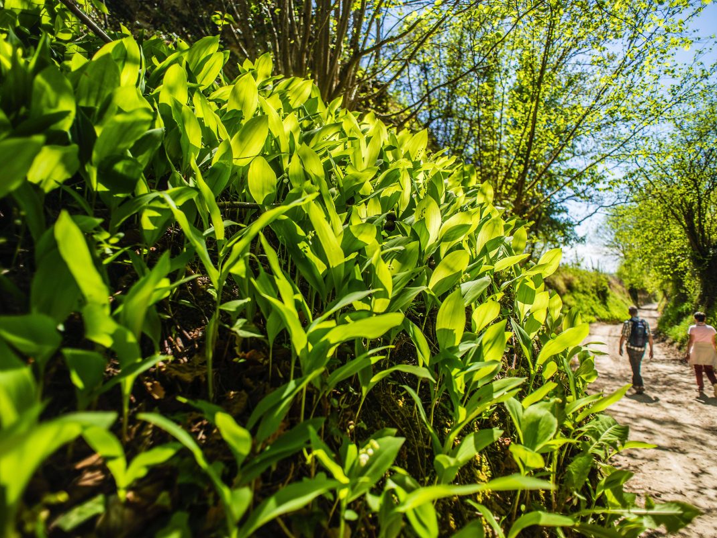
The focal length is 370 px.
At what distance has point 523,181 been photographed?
7417 millimetres

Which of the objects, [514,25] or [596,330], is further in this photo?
[596,330]

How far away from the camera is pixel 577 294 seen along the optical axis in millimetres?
19577

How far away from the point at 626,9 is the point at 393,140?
739 centimetres

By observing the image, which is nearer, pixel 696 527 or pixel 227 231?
pixel 227 231

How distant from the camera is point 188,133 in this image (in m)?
1.09

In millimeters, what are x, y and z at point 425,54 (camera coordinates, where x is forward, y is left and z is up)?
(8484, -1580, 4995)

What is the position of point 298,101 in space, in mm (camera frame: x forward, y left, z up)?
(2108, 340, 959)

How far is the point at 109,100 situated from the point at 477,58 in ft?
31.2

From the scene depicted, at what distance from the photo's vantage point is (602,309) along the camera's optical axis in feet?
71.1

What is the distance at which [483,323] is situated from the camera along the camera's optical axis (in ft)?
4.50

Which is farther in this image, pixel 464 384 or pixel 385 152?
pixel 385 152

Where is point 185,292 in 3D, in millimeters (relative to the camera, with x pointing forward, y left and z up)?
(1224, 566, -77)

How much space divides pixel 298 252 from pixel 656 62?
8.99 meters

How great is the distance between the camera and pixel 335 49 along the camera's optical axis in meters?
4.43

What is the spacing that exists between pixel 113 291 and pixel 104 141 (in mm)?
373

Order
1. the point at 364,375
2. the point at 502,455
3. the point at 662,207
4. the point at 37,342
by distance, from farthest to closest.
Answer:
the point at 662,207, the point at 502,455, the point at 364,375, the point at 37,342

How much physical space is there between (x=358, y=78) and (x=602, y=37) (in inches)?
189

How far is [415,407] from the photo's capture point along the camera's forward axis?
4.25 ft

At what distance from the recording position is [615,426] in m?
1.56

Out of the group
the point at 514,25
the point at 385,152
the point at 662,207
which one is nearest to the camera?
the point at 385,152

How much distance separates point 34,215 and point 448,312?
3.38 feet

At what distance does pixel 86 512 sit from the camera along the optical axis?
59 cm
